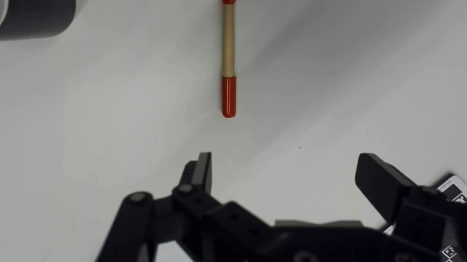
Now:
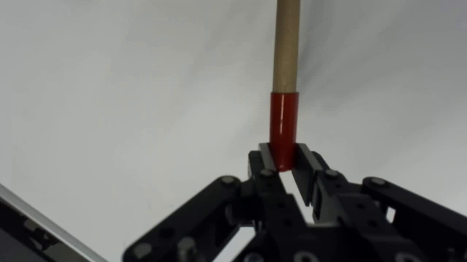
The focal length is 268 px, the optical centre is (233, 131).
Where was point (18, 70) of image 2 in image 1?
out of view
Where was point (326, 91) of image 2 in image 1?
[223, 134]
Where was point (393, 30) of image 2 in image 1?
[262, 100]
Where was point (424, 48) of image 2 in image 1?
[279, 112]
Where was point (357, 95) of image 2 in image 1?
[243, 138]
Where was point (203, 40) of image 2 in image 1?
[135, 93]
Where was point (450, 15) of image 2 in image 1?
[291, 95]
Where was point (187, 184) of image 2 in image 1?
[114, 203]
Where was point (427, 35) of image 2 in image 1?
[281, 105]
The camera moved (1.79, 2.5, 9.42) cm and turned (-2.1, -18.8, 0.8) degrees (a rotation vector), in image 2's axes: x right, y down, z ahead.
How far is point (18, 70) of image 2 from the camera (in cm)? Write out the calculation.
In image 1: out of view, so can't triangulate
Estimated depth ≈ 29.5 cm
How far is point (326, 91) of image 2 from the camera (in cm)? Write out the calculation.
In image 1: (223, 134)
Lens distortion: small
Corrected for the turn = (223, 134) rotated by (2.1, 18.8, -0.8) degrees = (313, 124)
Disparity in y = 124 − 91 = 33 px
Pixels from centre = 124 − 131 = -7 px
Depth = (focal length × move down − pixels from centre × move ahead) / disparity = (268 × 2.5 − (-7) × 9.42) / 33 = (670 − (-65.94)) / 33 = 735.94 / 33 = 22.3 cm
